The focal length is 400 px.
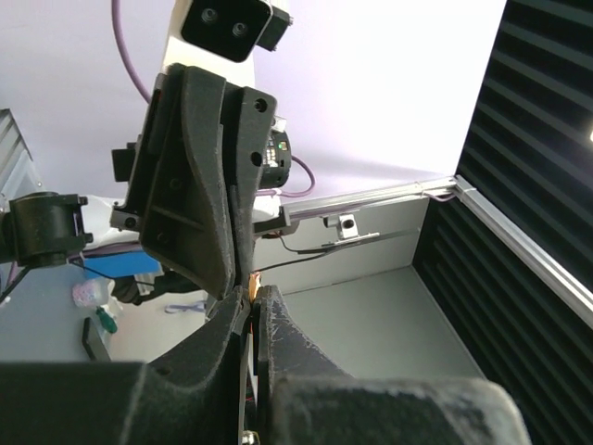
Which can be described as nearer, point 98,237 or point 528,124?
point 98,237

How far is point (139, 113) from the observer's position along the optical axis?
27.95 inches

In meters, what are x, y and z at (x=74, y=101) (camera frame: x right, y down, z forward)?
(-0.385, -0.209, 0.671)

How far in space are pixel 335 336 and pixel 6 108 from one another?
298.1 centimetres

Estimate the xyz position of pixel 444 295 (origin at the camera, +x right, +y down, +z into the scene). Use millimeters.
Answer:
(1325, 654, 3624)

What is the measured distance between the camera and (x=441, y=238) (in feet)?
11.741

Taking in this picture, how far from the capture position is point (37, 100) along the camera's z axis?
65.6 centimetres

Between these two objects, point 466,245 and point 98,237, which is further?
point 466,245

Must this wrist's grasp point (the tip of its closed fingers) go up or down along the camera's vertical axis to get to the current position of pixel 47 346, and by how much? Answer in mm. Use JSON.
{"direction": "down", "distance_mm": 182}

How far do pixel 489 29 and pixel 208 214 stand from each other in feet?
2.684

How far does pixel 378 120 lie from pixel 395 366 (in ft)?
8.977

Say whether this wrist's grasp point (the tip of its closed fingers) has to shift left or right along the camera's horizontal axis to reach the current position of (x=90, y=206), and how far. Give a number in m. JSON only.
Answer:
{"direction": "left", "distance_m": 0.239}

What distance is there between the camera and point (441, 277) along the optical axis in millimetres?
3694

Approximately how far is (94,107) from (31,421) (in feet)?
2.520

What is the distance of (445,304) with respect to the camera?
359.7 cm

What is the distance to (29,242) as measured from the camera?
17.39 inches

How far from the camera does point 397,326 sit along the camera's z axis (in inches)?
134.95

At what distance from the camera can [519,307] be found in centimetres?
284.5

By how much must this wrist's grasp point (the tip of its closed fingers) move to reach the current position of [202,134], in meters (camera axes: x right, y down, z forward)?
(-0.030, -0.067, 0.035)

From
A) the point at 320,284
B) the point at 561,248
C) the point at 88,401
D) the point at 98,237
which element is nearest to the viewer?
the point at 88,401

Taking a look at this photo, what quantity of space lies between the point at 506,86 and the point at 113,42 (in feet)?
8.976

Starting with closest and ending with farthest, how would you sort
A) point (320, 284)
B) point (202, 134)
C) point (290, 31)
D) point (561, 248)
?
point (202, 134)
point (290, 31)
point (561, 248)
point (320, 284)

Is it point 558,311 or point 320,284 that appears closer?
point 558,311

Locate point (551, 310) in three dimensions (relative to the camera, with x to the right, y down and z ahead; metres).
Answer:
(1.629, 0.559, 2.586)

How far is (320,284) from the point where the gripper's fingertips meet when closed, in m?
3.577

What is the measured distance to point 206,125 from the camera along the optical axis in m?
0.186

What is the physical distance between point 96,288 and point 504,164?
2803 millimetres
